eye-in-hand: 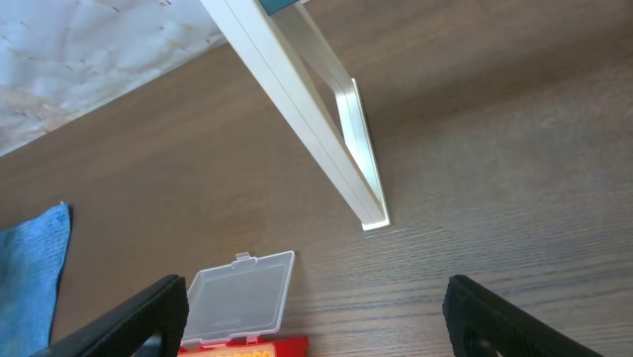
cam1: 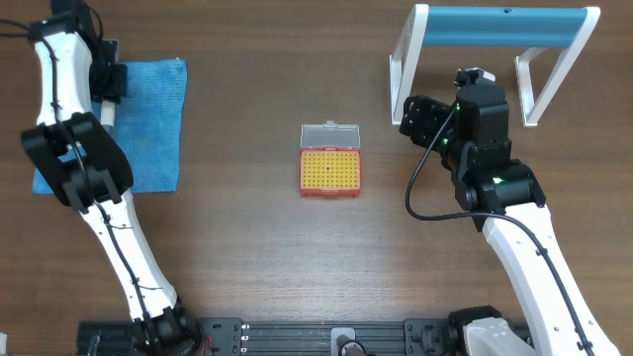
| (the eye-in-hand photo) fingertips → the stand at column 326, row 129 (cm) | 11.6 |
